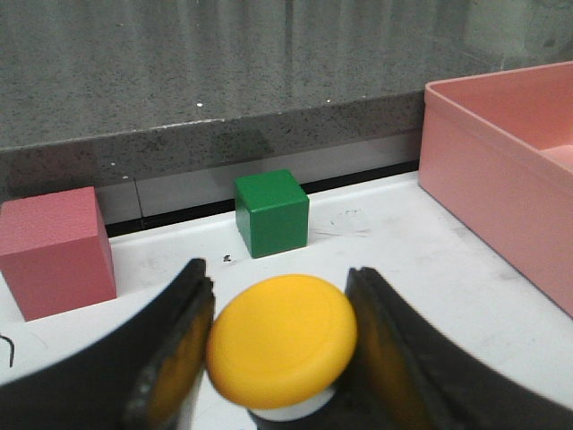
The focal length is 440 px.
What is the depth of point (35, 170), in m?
0.317
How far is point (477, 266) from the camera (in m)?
0.350
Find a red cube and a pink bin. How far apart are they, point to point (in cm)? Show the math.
Red cube: pixel (56, 266), depth ≈ 28.3 cm
Pink bin: pixel (496, 160), depth ≈ 33.2 cm
Gap across the image ≈ 31.3 cm
Depth gap = 33.2 − 28.3 = 4.9 cm
Distance = √(gap across the image² + depth gap²) = √(31.3² + 4.9²) = 31.7 cm
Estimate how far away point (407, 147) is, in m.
0.441
